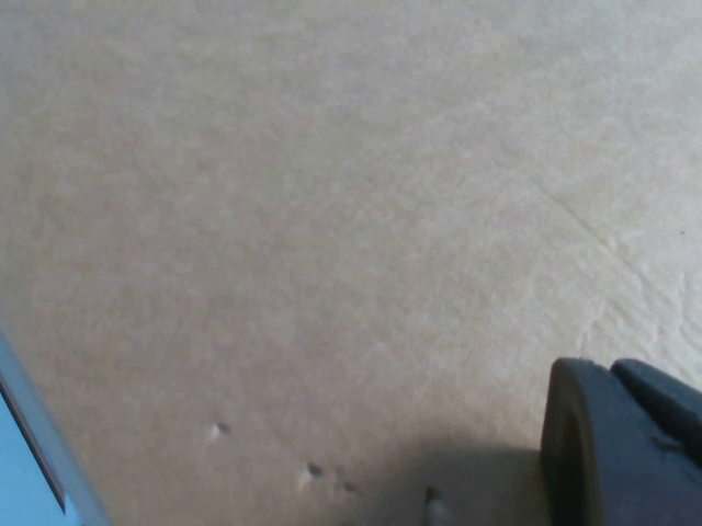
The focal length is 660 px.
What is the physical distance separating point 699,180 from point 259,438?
139 mm

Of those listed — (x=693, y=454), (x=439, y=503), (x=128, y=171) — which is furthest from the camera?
(x=128, y=171)

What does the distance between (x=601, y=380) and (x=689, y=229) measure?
0.281 feet

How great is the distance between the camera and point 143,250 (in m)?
0.141

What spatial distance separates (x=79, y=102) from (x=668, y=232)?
0.493ft

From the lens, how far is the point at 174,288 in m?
0.137

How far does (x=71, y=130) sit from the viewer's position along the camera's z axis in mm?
160

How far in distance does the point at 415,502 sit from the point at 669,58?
17.2cm

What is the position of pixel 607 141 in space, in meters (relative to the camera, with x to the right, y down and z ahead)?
(0.073, -0.036, 0.185)

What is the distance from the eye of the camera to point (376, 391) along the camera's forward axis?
0.129 m

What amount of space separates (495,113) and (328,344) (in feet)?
0.296

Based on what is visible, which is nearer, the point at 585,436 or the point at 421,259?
the point at 585,436

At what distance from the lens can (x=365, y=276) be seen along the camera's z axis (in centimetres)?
14.5

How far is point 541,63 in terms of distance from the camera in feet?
0.664

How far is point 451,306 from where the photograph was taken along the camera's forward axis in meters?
0.144

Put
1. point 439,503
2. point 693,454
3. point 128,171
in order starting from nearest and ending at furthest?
1. point 693,454
2. point 439,503
3. point 128,171

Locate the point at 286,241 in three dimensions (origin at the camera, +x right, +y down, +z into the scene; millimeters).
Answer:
(-13, -7, 148)

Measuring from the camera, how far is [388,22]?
0.204m

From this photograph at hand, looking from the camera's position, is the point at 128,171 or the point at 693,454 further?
the point at 128,171

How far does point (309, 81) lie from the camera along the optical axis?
0.182 m

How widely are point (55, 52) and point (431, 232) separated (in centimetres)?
11.0

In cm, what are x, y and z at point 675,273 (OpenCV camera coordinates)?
(7.9, 0.0, 16.1)

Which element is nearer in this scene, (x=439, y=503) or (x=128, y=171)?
(x=439, y=503)
